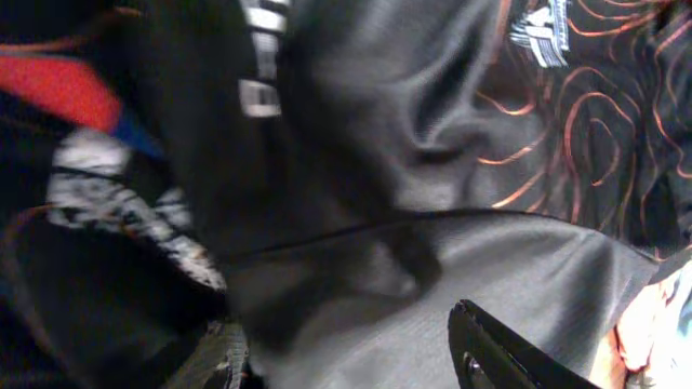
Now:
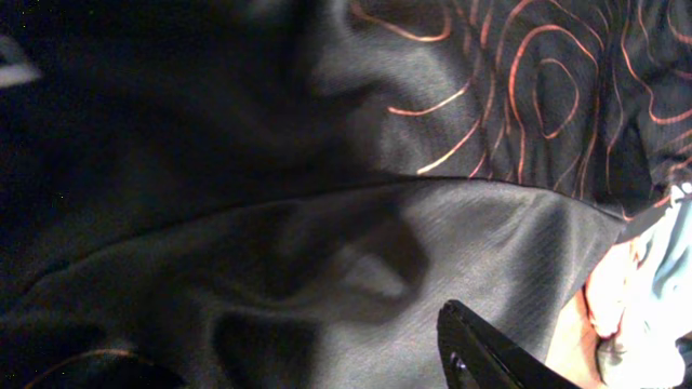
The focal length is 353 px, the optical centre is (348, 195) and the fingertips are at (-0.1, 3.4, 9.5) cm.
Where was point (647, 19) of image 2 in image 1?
[675, 88]
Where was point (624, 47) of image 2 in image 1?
[656, 112]
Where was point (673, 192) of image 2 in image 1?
out of view
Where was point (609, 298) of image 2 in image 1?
[639, 332]
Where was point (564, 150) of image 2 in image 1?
[608, 197]
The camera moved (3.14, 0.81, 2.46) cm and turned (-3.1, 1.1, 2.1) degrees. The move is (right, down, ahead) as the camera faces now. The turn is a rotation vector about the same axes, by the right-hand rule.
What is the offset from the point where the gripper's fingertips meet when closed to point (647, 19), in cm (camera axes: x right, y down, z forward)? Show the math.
Same point in image 1: (675, 88)
Lens distortion: small
With the camera's turn undone = (675, 88) rotated by (3.1, -1.1, -2.1) degrees = (664, 57)
Disparity in y = 57 - 19 = 38 px
Pixels from centre = 57 - 195 = -138 px
Depth = (focal length × move down - pixels from centre × move ahead) / disparity = (353 × 0.81 - (-138) × 2.46) / 38 = (285.93 - (-339.48)) / 38 = 625.41 / 38 = 16.5 cm
Right of the camera ≈ 14.2 cm
Down from the camera ≈ -8.4 cm
From the fingertips = (right, down, depth) - fingertips = (14.2, -8.4, 16.5) - (-0.1, 3.4, 9.5) = (14.3, -11.8, 7.0) cm
Between the fingers? no
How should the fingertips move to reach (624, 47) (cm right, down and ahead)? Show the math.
Same point in image 1: (656, 112)
Lens distortion: small
With the camera's turn undone = (656, 112) rotated by (3.1, -1.1, -2.1) degrees = (645, 82)
Disparity in y = 82 - 47 = 35 px
Pixels from centre = 82 - 195 = -113 px
Depth = (focal length × move down - pixels from centre × move ahead) / disparity = (353 × 0.81 - (-113) × 2.46) / 35 = (285.93 - (-277.98)) / 35 = 563.91 / 35 = 16.1 cm
Right of the camera ≈ 12.8 cm
Down from the camera ≈ -6.9 cm
From the fingertips = (right, down, depth) - fingertips = (12.8, -6.9, 16.1) - (-0.1, 3.4, 9.5) = (12.9, -10.3, 6.6) cm
Between the fingers? no
